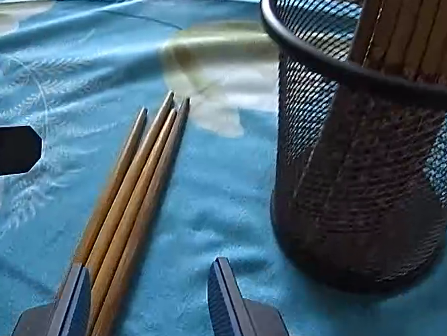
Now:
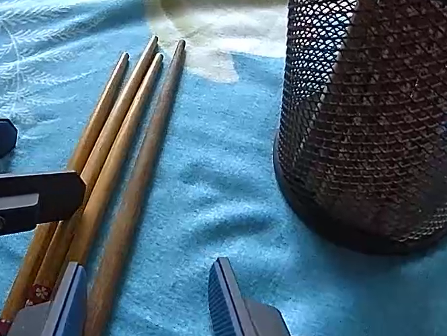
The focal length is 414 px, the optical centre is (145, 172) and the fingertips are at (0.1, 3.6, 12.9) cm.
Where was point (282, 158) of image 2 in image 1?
[277, 208]
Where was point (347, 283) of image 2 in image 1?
[331, 317]
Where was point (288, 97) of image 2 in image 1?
[281, 158]
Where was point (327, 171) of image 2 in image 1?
[315, 219]
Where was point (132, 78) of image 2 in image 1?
[149, 132]
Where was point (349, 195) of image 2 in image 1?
[334, 240]
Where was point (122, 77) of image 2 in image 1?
[141, 131]
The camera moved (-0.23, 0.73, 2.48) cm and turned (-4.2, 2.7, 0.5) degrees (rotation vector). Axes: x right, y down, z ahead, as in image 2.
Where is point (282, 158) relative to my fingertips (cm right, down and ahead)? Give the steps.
In image 1: (277, 208)
Lens distortion: small
With the camera's turn undone = (277, 208) rotated by (4.2, -2.7, -0.5) degrees = (256, 176)
Disparity in x = 256 - 282 = -26 px
Pixels from centre = 256 - 145 = 111 px
Depth = (focal length * move right - pixels from centre * move ahead) / disparity = (414 * (-0.23) - 111 * 2.48) / (-26) = (-95.22 - 275.28) / (-26) = -370.5 / (-26) = 14.2 cm
Right of the camera ≈ 4.9 cm
Down from the camera ≈ -0.5 cm
Offset = (right, down, depth) - fingertips = (4.9, -0.5, 14.2) - (0.1, 3.6, 12.9) = (4.8, -4.1, 1.3) cm
Between the fingers? no
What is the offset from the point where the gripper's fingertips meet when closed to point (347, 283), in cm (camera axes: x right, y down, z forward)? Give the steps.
In image 1: (331, 317)
Lens distortion: large, but it has little effect on this depth
With the camera's turn undone = (331, 317) rotated by (4.2, -2.7, -0.5) degrees = (305, 280)
Disparity in x = 305 - 347 = -42 px
Pixels from centre = 305 - 145 = 160 px
Depth = (focal length * move right - pixels from centre * move ahead) / disparity = (414 * (-0.23) - 160 * 2.48) / (-42) = (-95.22 - 396.8) / (-42) = -492.02 / (-42) = 11.7 cm
Right of the camera ≈ 6.4 cm
Down from the camera ≈ 3.5 cm
Offset = (right, down, depth) - fingertips = (6.4, 3.5, 11.7) - (0.1, 3.6, 12.9) = (6.3, -0.1, -1.2) cm
Between the fingers? no
